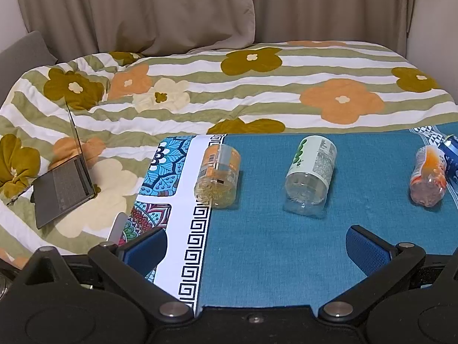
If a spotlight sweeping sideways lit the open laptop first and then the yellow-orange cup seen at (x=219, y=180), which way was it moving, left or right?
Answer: right
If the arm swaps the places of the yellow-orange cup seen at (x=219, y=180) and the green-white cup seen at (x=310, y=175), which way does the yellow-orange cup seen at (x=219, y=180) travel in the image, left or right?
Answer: right
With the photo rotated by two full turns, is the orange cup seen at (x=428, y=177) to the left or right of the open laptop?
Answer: right
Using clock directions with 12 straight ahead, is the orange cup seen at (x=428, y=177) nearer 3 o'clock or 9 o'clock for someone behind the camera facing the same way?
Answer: 3 o'clock
